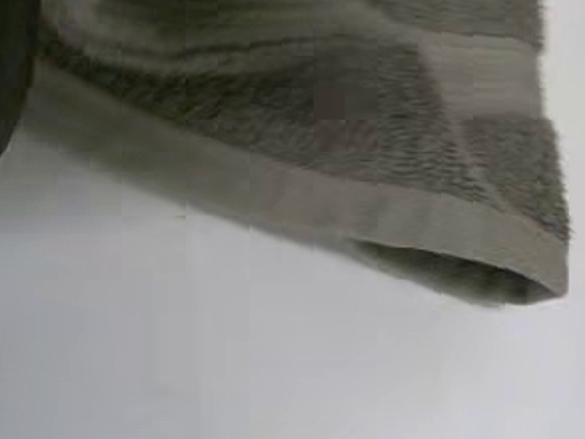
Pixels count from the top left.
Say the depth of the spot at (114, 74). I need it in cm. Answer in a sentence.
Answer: The estimated depth of the spot at (114, 74) from the camera is 20.2cm.
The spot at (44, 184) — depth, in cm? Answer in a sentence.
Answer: Relative to the camera, the spot at (44, 184) sits at a depth of 19.3cm.
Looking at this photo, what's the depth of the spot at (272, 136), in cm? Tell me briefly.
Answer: The camera is separated from the spot at (272, 136) by 22.4cm.
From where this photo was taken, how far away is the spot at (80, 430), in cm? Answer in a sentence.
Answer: Looking through the camera, the spot at (80, 430) is about 19.8cm away.
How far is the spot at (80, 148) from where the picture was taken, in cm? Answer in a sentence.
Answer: Along the camera's viewing axis, the spot at (80, 148) is 19.8cm out.
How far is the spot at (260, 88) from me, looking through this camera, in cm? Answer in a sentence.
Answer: The distance between the camera and the spot at (260, 88) comes out to 22.5cm.
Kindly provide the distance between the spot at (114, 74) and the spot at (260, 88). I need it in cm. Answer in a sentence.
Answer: The distance from the spot at (114, 74) to the spot at (260, 88) is 4.3cm.
